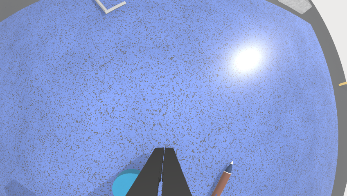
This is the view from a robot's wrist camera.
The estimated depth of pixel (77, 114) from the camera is 4.3in.
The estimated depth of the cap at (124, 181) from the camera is 3.8in.
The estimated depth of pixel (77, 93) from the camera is 4.4in.
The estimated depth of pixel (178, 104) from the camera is 5.0in.
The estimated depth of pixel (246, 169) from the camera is 5.1in.
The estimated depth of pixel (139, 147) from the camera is 4.5in.
